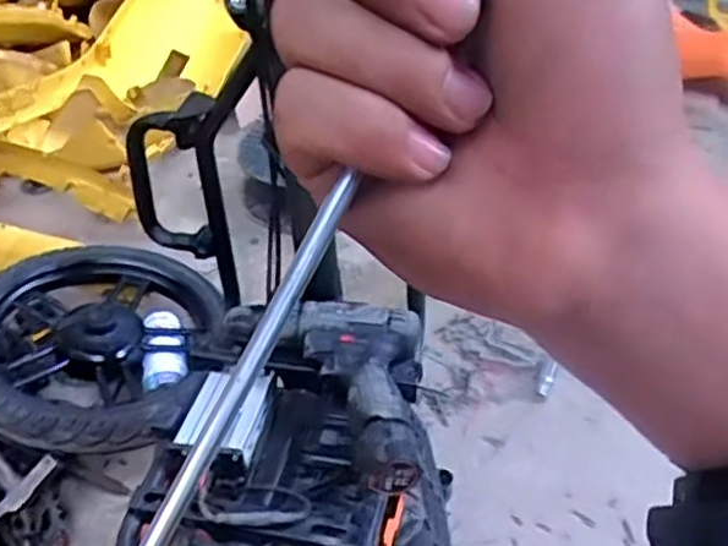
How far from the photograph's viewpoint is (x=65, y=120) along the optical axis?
1766mm

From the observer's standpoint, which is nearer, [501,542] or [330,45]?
[330,45]

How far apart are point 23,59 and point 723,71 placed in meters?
2.030

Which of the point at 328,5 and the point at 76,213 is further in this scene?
the point at 76,213

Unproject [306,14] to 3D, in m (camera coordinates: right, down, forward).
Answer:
(-0.013, -0.058, 0.174)

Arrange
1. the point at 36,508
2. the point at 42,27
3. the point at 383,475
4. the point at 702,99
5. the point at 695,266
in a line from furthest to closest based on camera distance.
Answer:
1. the point at 702,99
2. the point at 42,27
3. the point at 36,508
4. the point at 383,475
5. the point at 695,266

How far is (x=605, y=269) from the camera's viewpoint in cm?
18.9

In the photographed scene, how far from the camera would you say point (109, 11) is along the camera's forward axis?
82.61 inches

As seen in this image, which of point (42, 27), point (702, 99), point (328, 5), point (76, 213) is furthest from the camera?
point (702, 99)

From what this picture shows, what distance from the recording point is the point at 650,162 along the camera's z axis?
7.00 inches

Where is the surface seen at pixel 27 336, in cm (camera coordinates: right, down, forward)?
(-55.7, 10.4, 127.4)

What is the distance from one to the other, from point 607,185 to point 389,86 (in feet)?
0.175

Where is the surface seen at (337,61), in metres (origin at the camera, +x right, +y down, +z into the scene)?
(-0.006, -0.047, 0.174)

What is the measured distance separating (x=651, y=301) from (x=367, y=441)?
471mm

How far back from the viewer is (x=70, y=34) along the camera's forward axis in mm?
2022

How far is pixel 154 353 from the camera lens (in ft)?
3.879

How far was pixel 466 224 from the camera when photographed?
0.603ft

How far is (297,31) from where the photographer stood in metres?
0.175

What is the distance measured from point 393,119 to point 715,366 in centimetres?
11.0

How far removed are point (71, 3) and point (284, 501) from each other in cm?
210.5

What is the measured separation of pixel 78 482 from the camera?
1.075 m

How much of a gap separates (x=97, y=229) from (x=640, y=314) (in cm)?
154.5

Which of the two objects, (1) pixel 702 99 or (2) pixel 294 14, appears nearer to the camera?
(2) pixel 294 14
